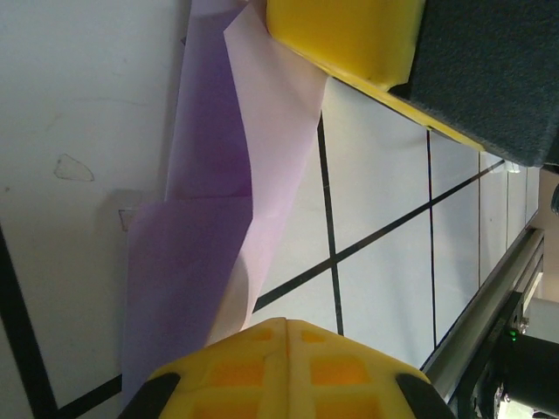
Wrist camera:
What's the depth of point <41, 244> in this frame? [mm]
68mm
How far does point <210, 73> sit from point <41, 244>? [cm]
5.7cm
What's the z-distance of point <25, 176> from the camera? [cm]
6.5cm
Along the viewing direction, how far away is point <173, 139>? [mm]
86mm
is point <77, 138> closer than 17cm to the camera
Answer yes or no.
Yes
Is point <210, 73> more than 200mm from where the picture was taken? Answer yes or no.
No
